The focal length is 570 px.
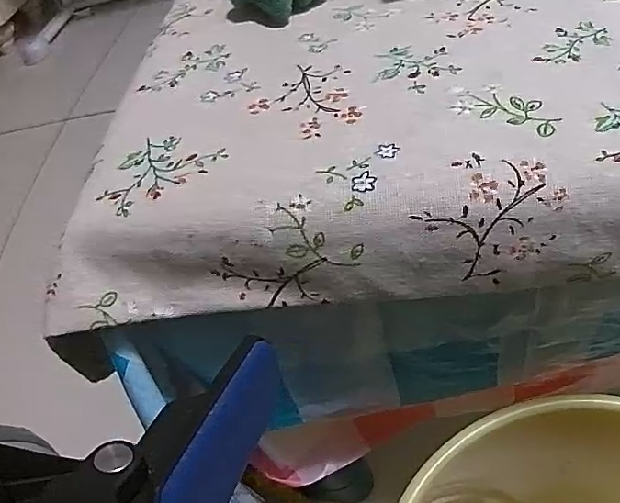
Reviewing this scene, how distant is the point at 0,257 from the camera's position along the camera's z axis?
0.88 m

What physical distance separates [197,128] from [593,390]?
32.4cm

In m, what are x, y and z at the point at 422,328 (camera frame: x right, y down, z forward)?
(0.050, 0.035, 0.252)

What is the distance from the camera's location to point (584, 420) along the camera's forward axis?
12.16 inches

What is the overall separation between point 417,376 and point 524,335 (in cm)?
6.0

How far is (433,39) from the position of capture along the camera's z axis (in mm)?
263

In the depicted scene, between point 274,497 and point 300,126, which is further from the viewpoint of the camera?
point 274,497

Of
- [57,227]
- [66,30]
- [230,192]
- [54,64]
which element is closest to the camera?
[230,192]

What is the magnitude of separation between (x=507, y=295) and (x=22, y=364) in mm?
730

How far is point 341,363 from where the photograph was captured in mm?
273

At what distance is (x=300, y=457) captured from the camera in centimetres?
36.3

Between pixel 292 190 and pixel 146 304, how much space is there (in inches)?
3.07

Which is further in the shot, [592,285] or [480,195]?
[592,285]

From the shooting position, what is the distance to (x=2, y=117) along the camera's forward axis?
1.19m

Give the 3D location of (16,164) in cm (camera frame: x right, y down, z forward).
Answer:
(-61.4, -15.2, 104.3)

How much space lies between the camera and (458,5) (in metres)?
0.28

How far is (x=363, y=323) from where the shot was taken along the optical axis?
0.821 ft

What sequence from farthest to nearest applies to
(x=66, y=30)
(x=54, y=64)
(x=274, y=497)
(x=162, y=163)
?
(x=66, y=30), (x=54, y=64), (x=274, y=497), (x=162, y=163)

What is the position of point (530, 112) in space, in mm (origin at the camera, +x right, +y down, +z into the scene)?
(88, -56, 211)

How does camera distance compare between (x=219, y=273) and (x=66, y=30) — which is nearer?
(x=219, y=273)

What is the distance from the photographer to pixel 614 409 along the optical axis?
289 mm

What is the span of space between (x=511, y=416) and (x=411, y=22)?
0.23m

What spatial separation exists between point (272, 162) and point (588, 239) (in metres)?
0.12
